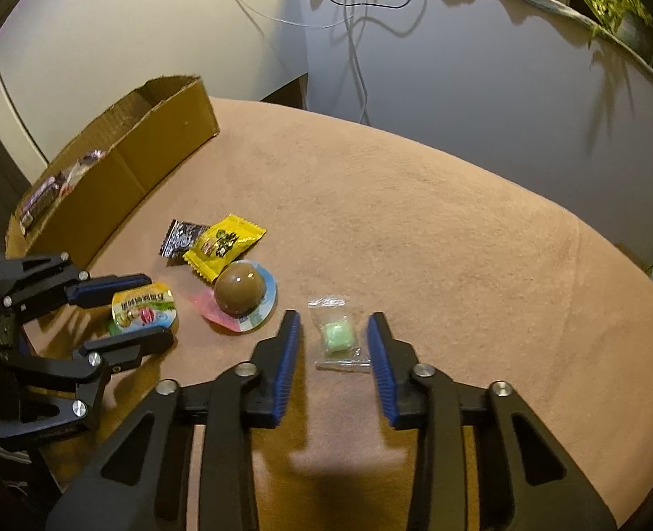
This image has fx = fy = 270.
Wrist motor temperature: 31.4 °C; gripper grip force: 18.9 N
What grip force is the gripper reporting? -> 18.9 N
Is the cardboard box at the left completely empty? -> No, there are wrapped items inside it.
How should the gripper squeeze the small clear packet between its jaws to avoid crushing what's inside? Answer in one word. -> Gently
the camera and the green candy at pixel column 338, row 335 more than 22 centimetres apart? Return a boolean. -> False
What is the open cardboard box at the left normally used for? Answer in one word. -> Storage
